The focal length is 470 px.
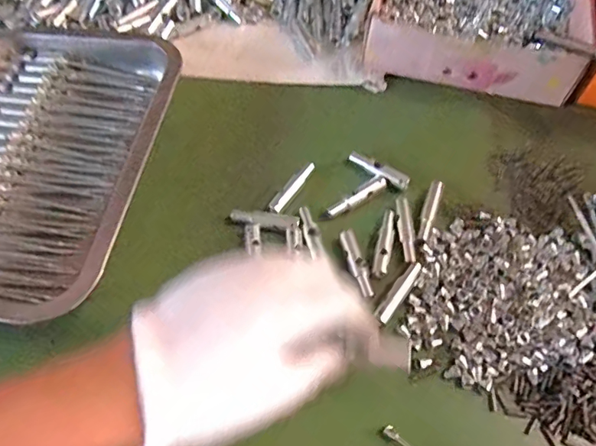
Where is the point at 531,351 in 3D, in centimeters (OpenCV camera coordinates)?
(14.7, 8.1, 29.7)

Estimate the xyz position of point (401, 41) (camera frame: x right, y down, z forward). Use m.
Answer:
(0.083, -0.145, 0.377)

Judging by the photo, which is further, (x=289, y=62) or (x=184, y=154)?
(x=289, y=62)

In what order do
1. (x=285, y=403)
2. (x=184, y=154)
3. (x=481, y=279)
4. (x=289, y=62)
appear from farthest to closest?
(x=289, y=62), (x=184, y=154), (x=481, y=279), (x=285, y=403)

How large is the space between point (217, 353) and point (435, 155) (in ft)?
0.83

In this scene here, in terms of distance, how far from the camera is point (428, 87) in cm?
41.3

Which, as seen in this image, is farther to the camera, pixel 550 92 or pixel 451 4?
pixel 451 4

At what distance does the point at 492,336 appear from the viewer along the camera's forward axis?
303mm

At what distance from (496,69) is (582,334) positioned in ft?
0.70

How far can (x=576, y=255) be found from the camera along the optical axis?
33.0cm

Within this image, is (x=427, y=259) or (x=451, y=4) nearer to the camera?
(x=427, y=259)

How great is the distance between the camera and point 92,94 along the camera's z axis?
411 mm

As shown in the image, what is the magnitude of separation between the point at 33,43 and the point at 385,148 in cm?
32.3

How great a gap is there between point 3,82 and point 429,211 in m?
0.37

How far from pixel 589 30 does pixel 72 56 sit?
0.43 metres

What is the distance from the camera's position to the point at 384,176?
362 mm

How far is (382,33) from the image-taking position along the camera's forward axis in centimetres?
38.1

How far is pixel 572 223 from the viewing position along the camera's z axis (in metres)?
0.34

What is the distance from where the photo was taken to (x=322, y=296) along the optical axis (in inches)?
9.10

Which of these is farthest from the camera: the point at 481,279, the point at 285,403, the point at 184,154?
the point at 184,154

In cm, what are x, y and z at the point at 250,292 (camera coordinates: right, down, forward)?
(-2.2, 3.3, 22.3)

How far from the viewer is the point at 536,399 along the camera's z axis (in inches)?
11.32

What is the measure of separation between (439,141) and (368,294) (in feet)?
0.49
